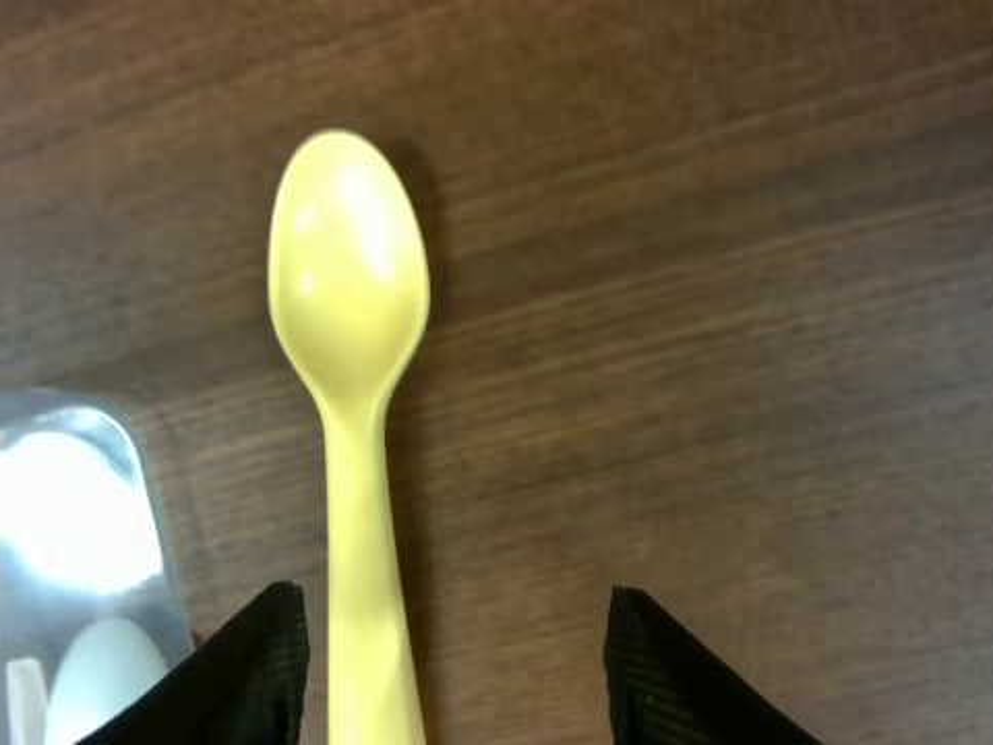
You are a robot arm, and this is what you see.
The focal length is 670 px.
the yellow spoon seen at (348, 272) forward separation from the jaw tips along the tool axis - 0.058 meters
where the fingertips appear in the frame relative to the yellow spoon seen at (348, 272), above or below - below
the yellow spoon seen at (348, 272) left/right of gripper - left
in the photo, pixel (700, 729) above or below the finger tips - below
